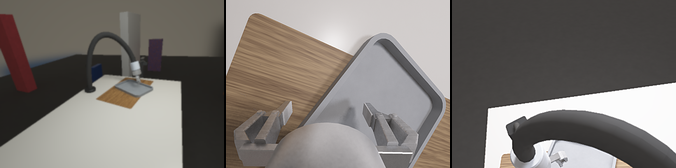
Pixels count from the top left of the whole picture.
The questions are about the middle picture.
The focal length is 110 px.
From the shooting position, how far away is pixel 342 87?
16.1 centimetres

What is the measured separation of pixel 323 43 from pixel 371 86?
97 mm

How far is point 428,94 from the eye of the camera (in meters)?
0.22

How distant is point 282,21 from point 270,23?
0.01 meters

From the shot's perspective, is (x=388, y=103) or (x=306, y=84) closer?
(x=306, y=84)

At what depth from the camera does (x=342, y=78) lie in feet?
0.47

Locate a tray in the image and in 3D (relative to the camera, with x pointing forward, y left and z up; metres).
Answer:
(384, 90), at (0.184, -0.073, -0.010)

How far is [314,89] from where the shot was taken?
15.0 centimetres

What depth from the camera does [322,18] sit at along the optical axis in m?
0.15

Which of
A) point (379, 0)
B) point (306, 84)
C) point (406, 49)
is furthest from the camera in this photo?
point (406, 49)

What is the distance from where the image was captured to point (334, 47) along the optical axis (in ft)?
0.52

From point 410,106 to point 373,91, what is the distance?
80mm

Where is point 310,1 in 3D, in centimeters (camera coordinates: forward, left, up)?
(14.4, 3.8, 11.0)

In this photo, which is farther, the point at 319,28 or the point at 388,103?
the point at 388,103

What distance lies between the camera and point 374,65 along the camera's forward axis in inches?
6.94

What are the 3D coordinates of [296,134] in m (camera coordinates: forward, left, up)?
(0.055, 0.022, -0.026)

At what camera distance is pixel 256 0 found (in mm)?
124

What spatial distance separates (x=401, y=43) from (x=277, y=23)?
0.639 feet
